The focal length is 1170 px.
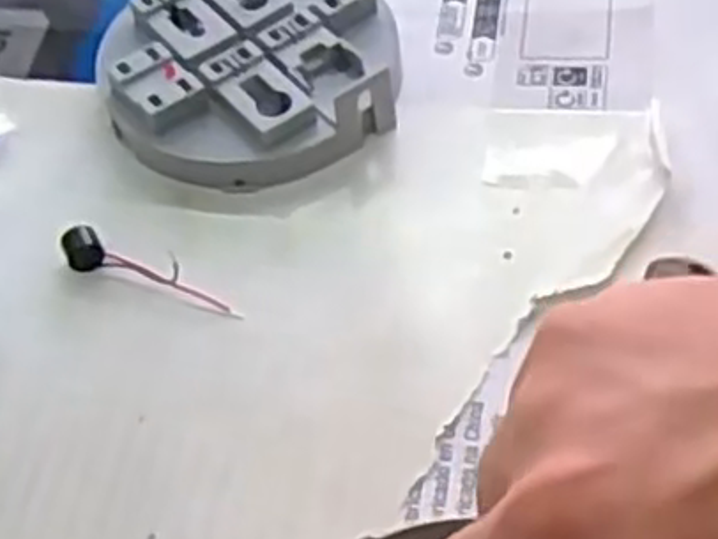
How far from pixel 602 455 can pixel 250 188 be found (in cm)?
20.6

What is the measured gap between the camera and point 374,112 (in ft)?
1.291

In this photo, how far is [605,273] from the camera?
1.164 feet

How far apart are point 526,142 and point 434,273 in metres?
0.059

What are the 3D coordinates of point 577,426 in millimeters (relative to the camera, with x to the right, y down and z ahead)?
(41, 30, 219)

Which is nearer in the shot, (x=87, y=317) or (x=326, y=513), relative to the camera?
(x=326, y=513)

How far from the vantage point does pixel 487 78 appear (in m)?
0.413

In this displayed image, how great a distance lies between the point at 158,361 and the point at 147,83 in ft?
0.319

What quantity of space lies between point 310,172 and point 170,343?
0.076 m

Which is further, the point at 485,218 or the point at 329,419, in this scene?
the point at 485,218

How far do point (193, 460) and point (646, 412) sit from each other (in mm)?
157

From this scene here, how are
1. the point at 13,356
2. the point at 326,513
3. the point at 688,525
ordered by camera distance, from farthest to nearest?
the point at 13,356
the point at 326,513
the point at 688,525

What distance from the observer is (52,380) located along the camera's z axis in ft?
1.166

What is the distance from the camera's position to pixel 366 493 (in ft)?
1.057

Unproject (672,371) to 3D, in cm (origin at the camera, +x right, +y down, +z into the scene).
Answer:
(6.1, 2.0, 22.3)

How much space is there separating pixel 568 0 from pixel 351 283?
14.7 cm

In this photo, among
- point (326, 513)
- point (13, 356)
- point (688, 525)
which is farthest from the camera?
point (13, 356)

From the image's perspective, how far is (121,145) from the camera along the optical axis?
406mm

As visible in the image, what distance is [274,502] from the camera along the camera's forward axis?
0.324m

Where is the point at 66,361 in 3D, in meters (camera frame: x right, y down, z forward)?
(-0.088, 0.028, 0.359)

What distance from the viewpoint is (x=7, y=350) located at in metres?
0.365

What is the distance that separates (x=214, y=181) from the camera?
394 mm

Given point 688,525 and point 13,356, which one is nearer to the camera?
point 688,525
